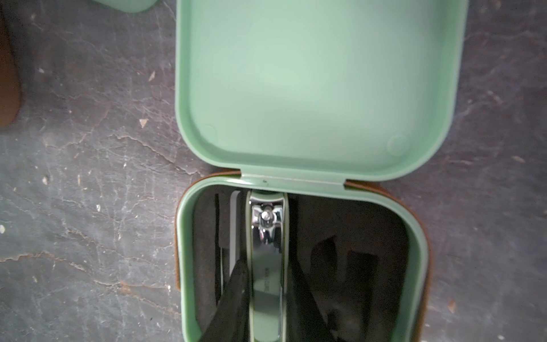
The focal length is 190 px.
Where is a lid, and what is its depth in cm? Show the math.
Location: (316, 87)
Edge pixels: (176, 90), (456, 90)
Apparent size = 456 − 176 = 280 px
Physical size ≈ 12.8 cm
Distance from the camera = focal length × physical size ÷ apparent size = 190 × 12.8 ÷ 280 = 8.7 cm
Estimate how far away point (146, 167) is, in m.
0.116
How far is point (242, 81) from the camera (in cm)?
9.3
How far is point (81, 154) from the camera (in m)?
0.125
